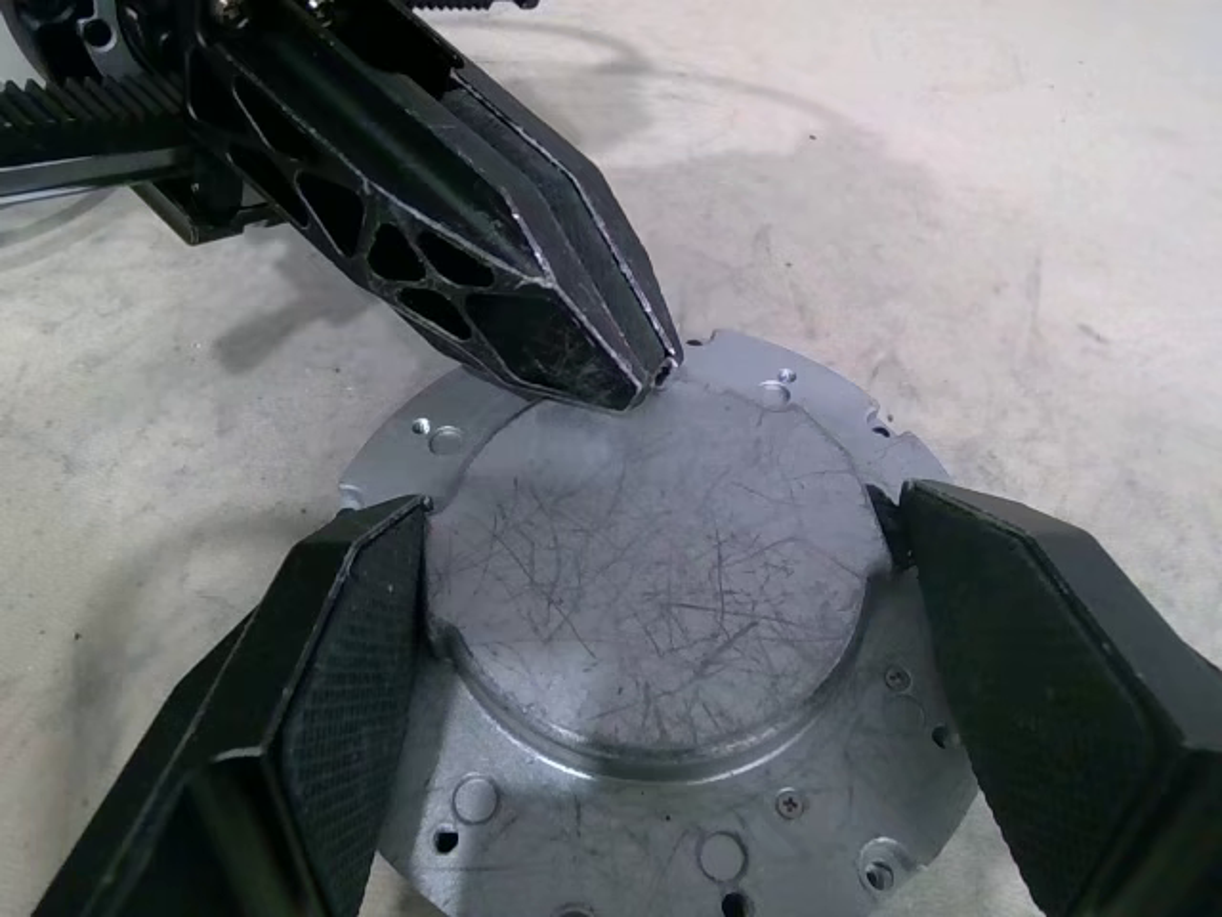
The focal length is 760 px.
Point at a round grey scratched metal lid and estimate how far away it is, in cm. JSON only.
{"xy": [680, 707], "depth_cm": 8.2}
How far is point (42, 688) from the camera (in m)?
0.119
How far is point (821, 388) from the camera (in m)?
0.120
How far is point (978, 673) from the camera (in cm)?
8.1
